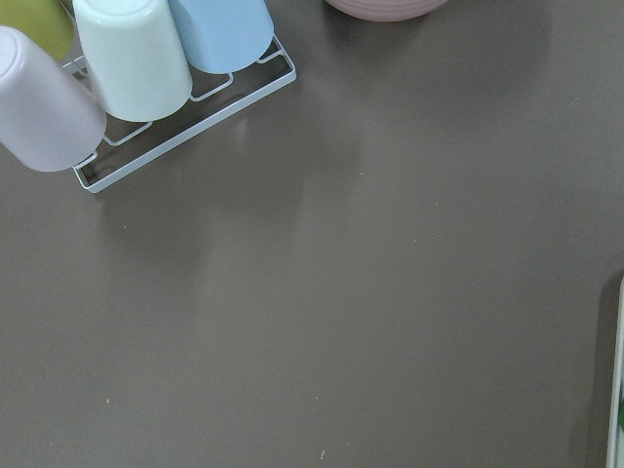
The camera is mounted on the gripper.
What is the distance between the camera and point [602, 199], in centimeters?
39.8 cm

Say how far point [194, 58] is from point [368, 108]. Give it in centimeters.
16.6 cm

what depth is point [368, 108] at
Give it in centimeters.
43.1 cm

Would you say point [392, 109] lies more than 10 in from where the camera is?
Yep

